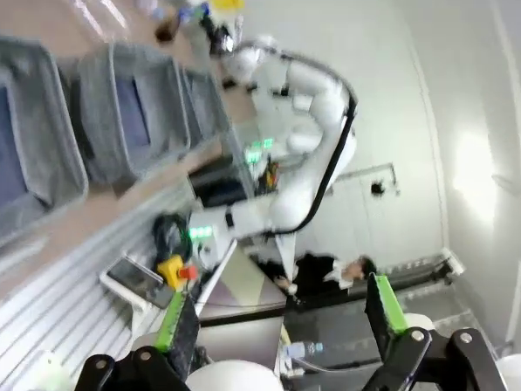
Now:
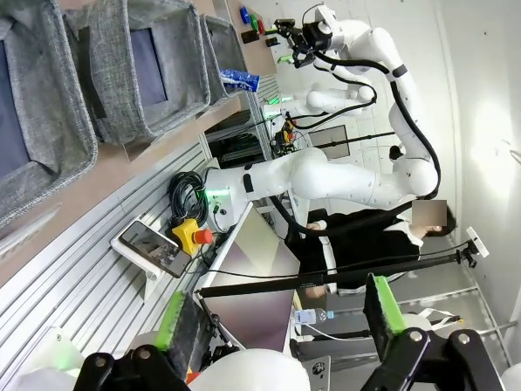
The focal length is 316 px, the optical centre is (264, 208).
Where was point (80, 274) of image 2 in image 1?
[71, 304]
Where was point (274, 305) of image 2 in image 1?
[262, 335]
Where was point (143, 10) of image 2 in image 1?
[127, 61]
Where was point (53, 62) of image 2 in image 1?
[49, 105]
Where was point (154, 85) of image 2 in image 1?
[138, 130]
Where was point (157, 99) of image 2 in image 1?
[141, 143]
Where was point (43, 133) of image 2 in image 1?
[39, 169]
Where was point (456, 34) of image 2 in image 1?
[432, 66]
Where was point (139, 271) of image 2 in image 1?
[125, 306]
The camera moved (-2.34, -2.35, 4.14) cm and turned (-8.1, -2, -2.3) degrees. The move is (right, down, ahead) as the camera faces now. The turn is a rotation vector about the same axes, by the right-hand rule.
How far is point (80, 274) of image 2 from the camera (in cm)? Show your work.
Match in image 1: (71, 304)
Lens distortion: too large to triangulate
Depth ~ 48.5 cm
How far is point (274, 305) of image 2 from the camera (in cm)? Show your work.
Match in image 1: (262, 335)
Lens distortion: too large to triangulate
Depth ~ 102.3 cm
